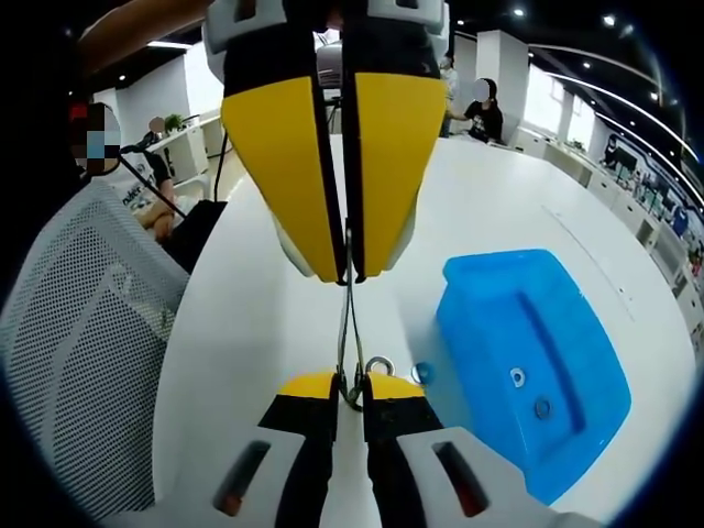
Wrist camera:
Operator: What's the depth of the point at (201, 278) in this frame? (in centimeters) A rough figure will do.
Robot: 20 cm
Operator: How far from the camera would you say the point at (516, 300) is? (in centimeters) A rough figure will do.
Robot: 18 cm
Operator: From this vantage point, how far off is the point at (483, 116)? (in centimeters) A rough figure will do.
Robot: 152 cm
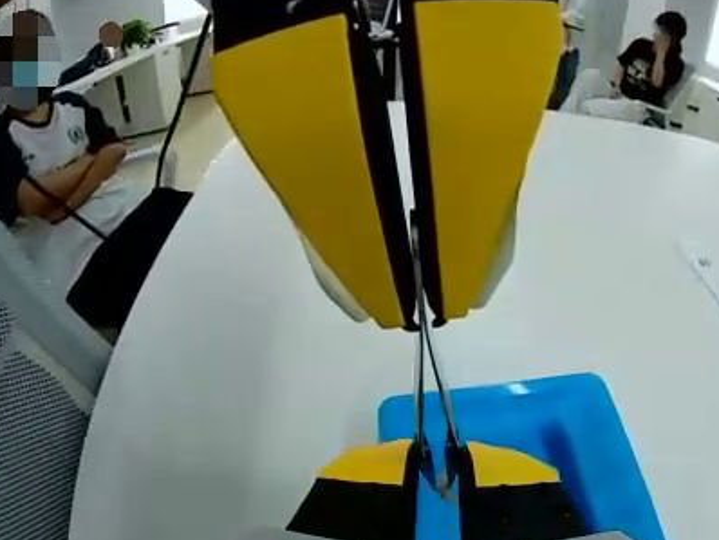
Operator: What's the depth of the point at (208, 156) in this frame? (in centimeters) A rough figure will do.
Robot: 237 cm
Operator: How far from the camera would you say the point at (317, 307) is? (in centimeters) A rough figure will do.
Robot: 30 cm
Operator: From this vantage point, how far off is the point at (714, 130)? (in centimeters) A rough figure will do.
Robot: 182 cm
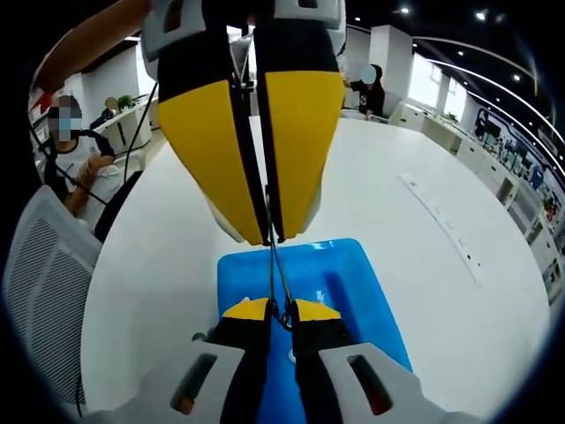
Operator: What's the depth of the point at (414, 283) in this frame? (in centimeters) A rough figure will do.
Robot: 17 cm
Operator: How far from the camera would you say the point at (289, 91) is? (in centimeters) A rough figure will do.
Robot: 4 cm
Operator: From this vantage point, how far off is the point at (325, 97)? (in centimeters) A rough figure will do.
Robot: 4 cm
